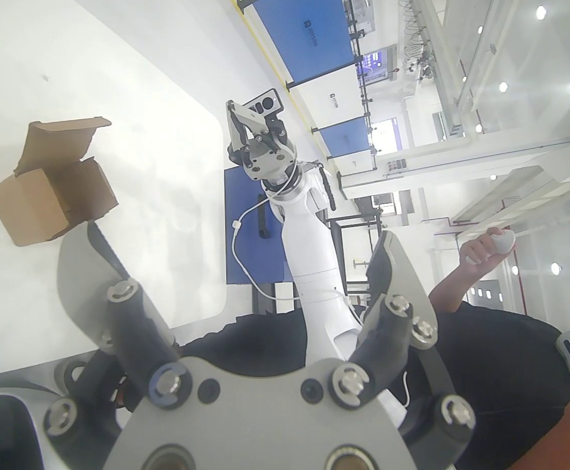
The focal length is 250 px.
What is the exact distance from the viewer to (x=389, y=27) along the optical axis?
4.858 meters

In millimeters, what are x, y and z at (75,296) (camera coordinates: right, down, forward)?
(-64, 19, 69)

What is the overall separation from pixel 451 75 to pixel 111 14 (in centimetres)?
658.9

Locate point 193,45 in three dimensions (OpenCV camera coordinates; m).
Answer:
(-0.727, -1.518, 1.767)

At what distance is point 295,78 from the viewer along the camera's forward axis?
3.591 metres

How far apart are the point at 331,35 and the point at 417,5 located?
128.99 inches

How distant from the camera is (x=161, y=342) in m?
0.069

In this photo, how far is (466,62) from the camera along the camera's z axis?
4955 mm

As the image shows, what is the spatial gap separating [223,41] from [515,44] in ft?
16.921

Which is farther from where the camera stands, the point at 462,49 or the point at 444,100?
the point at 444,100

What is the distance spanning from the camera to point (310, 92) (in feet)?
12.872

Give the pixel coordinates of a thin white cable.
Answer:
(234, 243)

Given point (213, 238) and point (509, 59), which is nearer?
point (213, 238)

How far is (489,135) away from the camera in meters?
5.113

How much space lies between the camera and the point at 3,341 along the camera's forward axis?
0.821 ft

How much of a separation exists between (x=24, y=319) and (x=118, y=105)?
0.393 m

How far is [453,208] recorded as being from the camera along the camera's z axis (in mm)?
6875

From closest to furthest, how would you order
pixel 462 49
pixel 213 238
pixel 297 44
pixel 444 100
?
pixel 213 238, pixel 297 44, pixel 462 49, pixel 444 100
